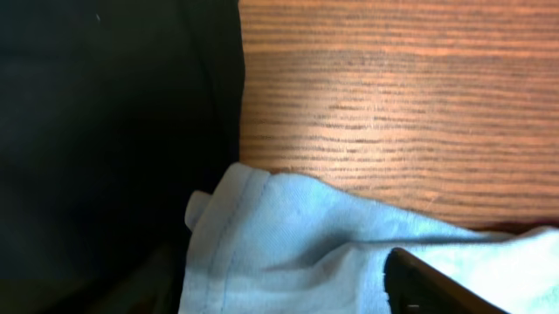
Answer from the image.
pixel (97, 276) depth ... 11.6 cm
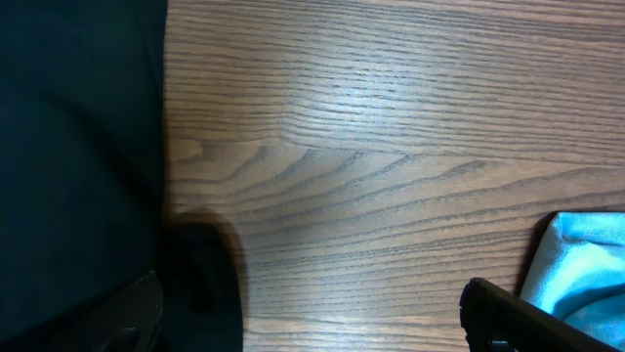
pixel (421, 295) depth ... 23.0 cm
